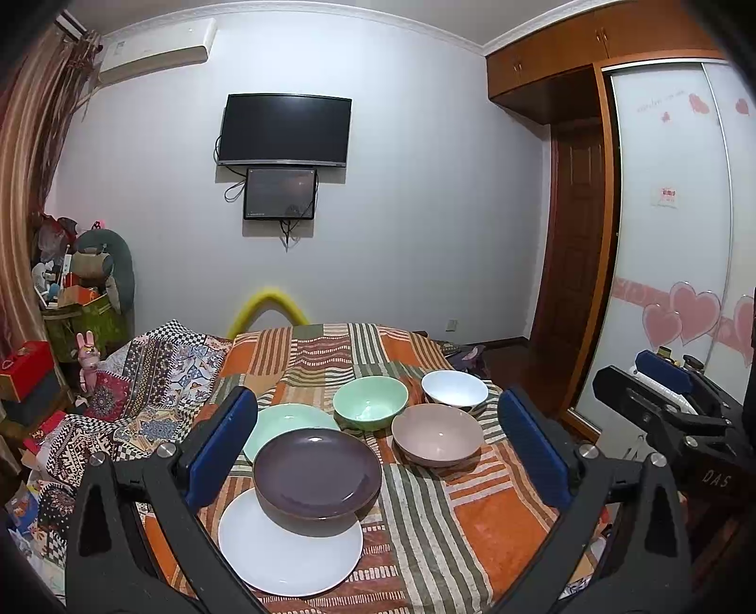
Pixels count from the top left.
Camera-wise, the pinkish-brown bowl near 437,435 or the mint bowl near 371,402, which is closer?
pinkish-brown bowl
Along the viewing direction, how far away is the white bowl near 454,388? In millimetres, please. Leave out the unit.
625
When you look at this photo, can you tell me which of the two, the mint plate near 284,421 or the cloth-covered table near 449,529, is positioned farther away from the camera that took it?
mint plate
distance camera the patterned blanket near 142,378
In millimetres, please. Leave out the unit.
708
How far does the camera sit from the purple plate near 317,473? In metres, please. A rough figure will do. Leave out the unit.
0.38
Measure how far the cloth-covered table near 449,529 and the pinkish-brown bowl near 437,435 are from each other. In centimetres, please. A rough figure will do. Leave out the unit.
19
